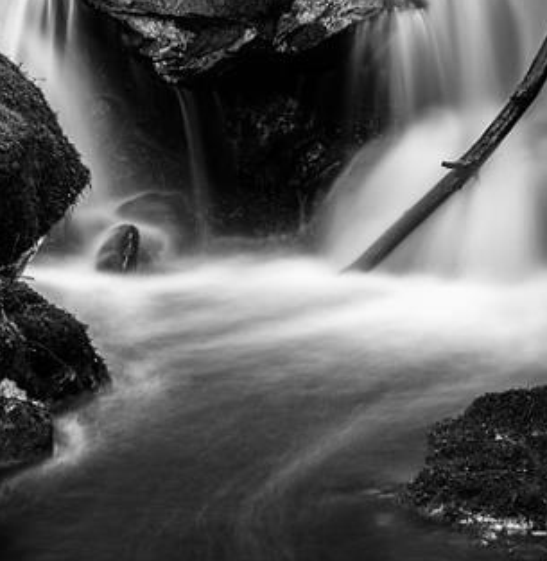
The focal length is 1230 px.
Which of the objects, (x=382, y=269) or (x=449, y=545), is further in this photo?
(x=382, y=269)

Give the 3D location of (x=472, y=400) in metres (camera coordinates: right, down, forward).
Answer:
(0.52, 0.31, 3.28)

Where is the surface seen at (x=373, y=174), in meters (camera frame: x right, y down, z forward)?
(0.32, -0.34, 3.95)

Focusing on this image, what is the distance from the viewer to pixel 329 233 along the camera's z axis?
12.5ft

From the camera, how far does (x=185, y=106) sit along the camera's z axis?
165 inches

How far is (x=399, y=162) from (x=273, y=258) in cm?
56

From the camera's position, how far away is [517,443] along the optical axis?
323 centimetres

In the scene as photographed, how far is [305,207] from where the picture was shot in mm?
3896

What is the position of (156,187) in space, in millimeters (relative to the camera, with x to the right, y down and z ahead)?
(-368, -294, 3860)

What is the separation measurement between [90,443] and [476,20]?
77.4 inches

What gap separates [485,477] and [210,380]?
780mm

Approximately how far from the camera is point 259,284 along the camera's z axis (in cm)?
369

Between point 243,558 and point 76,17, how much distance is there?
82.1 inches

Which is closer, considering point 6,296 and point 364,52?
point 6,296

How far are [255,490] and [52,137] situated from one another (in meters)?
1.25

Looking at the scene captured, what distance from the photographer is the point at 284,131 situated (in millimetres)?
4155

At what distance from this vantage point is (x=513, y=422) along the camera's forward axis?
3.25m

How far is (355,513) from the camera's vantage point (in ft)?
10.4

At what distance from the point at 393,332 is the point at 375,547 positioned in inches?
28.5

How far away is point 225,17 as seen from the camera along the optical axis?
420cm
